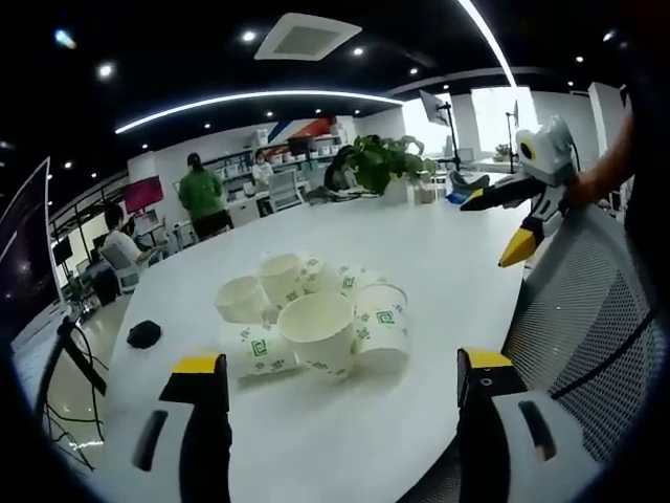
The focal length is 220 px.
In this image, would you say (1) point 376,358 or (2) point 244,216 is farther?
(2) point 244,216

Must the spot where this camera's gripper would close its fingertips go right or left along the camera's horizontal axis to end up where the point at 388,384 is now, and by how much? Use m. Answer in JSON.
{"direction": "right", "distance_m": 0.053}

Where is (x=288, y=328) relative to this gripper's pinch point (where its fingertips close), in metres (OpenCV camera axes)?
(-0.046, 0.023, 0.071)

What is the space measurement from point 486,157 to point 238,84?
561.2 centimetres

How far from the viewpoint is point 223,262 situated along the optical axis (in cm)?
63.9

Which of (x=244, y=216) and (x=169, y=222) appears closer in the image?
(x=244, y=216)

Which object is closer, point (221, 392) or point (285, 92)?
point (221, 392)

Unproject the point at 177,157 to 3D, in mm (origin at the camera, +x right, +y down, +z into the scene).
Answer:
(-3694, -2107, 3676)

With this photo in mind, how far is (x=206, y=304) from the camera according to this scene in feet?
1.342

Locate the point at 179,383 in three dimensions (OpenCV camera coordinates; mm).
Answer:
(-68, 56, 62)

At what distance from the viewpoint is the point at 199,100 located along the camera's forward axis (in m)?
2.613

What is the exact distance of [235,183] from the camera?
4.695 m

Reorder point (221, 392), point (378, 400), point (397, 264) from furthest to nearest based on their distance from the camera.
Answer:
point (397, 264) → point (378, 400) → point (221, 392)

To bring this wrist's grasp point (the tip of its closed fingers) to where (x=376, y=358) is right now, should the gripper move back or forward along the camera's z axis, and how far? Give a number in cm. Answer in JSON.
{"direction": "forward", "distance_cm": 7.5}

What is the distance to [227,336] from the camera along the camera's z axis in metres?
0.208

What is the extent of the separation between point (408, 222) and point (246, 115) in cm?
541.8

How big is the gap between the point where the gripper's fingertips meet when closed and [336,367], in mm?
106

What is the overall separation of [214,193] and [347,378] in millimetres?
2486

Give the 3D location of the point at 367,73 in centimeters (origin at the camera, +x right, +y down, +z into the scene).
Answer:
(60.1, -381.8, 362.8)

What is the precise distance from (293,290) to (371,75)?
5.296 meters

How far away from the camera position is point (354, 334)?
0.213m

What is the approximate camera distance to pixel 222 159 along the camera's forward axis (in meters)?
4.410

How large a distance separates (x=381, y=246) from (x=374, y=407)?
393mm

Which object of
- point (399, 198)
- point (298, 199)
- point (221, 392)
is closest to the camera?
point (221, 392)

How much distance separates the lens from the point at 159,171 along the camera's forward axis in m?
3.415

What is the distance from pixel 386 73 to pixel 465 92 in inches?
86.36

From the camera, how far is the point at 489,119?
12.308 ft
